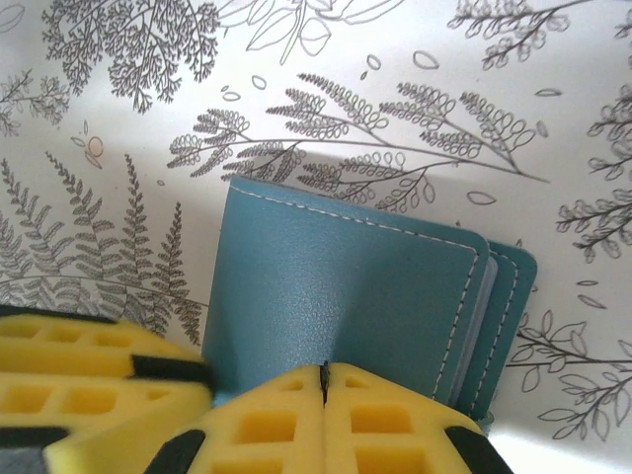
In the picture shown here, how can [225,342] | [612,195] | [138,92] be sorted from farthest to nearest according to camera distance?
1. [138,92]
2. [225,342]
3. [612,195]

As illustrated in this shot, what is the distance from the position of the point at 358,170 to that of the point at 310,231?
0.024 metres

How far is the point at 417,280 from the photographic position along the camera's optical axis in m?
0.083

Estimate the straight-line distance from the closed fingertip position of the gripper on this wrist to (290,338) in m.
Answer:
0.014

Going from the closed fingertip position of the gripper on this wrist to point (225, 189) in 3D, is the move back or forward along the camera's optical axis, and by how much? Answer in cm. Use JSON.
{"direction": "forward", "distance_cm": 2.9}

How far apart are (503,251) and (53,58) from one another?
0.170 m

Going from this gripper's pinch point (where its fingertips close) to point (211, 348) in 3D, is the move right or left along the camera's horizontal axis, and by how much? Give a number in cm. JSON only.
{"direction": "left", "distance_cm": 3.3}

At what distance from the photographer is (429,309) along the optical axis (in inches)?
3.27

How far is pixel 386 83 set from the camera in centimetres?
10.0

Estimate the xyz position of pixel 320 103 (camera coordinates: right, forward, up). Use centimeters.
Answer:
(0.0, 10.7, 3.7)

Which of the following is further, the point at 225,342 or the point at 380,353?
the point at 225,342

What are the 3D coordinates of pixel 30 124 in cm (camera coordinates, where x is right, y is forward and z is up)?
(-11.7, 15.5, 4.5)

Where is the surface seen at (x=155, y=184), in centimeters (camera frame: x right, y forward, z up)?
(-5.7, 13.3, 1.8)

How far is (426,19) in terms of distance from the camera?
0.095 metres

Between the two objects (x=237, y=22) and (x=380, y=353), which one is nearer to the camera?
(x=380, y=353)

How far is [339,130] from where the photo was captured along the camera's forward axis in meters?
0.106

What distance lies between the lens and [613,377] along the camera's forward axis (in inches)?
3.47

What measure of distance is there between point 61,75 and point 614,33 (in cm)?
17.4

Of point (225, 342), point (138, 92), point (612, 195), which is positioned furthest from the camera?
point (138, 92)

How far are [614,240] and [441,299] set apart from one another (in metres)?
0.042

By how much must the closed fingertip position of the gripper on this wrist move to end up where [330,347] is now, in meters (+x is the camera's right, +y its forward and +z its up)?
(0.002, 0.002, 0.008)

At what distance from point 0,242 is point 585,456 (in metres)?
0.228

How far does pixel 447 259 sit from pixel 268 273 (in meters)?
0.045

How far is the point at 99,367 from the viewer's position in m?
0.102

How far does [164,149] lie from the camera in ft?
0.426

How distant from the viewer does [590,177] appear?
86mm
